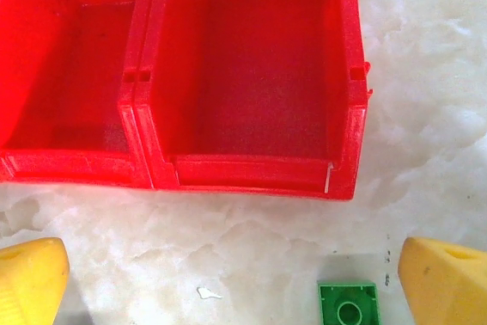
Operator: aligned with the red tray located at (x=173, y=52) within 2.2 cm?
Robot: Nope.
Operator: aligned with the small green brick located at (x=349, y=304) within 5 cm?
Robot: Nope.
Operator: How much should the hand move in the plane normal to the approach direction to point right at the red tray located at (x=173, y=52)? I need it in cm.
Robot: Left by 4 cm, then up by 2 cm.
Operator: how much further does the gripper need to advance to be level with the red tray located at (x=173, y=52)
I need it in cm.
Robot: 14 cm.
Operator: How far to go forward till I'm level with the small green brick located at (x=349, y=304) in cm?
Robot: 6 cm.
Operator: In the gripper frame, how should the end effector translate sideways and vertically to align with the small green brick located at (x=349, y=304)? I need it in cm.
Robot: Right by 7 cm, then down by 10 cm.
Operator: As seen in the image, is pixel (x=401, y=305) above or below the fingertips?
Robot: Below.
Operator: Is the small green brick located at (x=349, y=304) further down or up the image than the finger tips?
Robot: Down.
